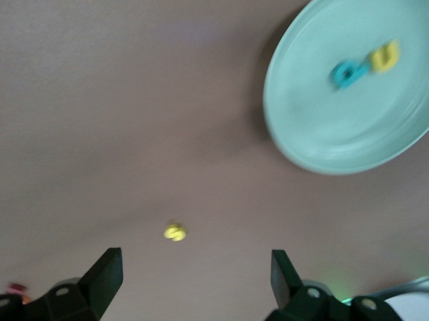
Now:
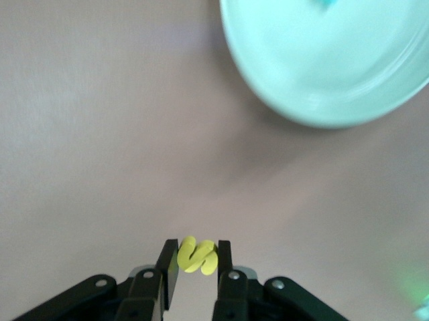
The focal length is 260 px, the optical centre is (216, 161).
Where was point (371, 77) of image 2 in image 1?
[353, 143]
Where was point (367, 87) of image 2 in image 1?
[348, 150]
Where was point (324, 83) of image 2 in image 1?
[319, 138]
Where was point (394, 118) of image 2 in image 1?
[360, 174]
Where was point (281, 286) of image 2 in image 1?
on the gripper
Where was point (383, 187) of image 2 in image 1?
[337, 219]
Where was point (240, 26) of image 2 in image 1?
[275, 85]
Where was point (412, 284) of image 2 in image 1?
[335, 292]
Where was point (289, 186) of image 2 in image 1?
[271, 201]
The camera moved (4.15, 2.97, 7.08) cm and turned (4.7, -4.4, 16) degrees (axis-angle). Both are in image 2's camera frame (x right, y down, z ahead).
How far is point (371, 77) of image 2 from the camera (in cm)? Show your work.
In image 1: (353, 143)
Lens distortion: small
Corrected for the turn = (353, 143) rotated by (-4.7, 4.4, -16) degrees = (370, 123)
Parallax in y = 123 − 77 = 46 px
Pixels from centre = 123 − 161 = -38 px
Depth = (focal length × move down − pixels from centre × move ahead) ÷ parallax = (260 × 2.97 − (-38) × 7.08) ÷ 46 = (772.2 − (-269.04)) ÷ 46 = 1041.24 ÷ 46 = 22.6 cm
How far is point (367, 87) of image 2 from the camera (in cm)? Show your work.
In image 1: (348, 150)
Lens distortion: small
Corrected for the turn = (348, 150) rotated by (-4.7, 4.4, -16) degrees = (367, 131)
Parallax in y = 131 − 87 = 44 px
Pixels from centre = 131 − 161 = -30 px
Depth = (focal length × move down − pixels from centre × move ahead) ÷ parallax = (260 × 2.97 − (-30) × 7.08) ÷ 44 = (772.2 − (-212.4)) ÷ 44 = 984.6 ÷ 44 = 22.4 cm
